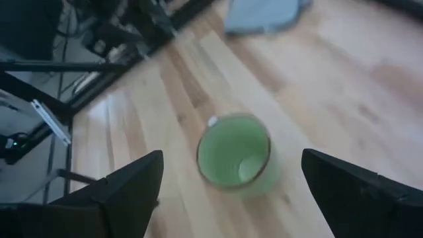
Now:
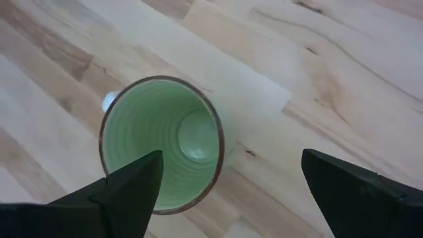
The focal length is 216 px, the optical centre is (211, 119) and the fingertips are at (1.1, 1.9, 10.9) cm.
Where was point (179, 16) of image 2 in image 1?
[272, 91]
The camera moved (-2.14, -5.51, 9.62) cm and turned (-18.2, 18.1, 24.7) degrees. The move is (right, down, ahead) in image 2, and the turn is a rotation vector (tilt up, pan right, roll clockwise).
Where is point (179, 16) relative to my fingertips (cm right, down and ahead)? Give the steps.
In image 1: (272, 91)
Lens distortion: small
Without the rotation = (272, 91) rotated by (18.2, -18.1, -24.7) degrees = (172, 8)
Parallax in y = 8 - 16 = -8 px, too small to triangulate
Depth ≈ 24.8 cm
Right of the camera ≈ -3.8 cm
Down from the camera ≈ -12.0 cm
From the fingertips = (right, down, depth) - fingertips = (-3.8, -12.0, 24.8) - (1.1, 1.9, 10.9) = (-4.9, -13.9, 13.9) cm
Would closing now pinch that exact spot? no
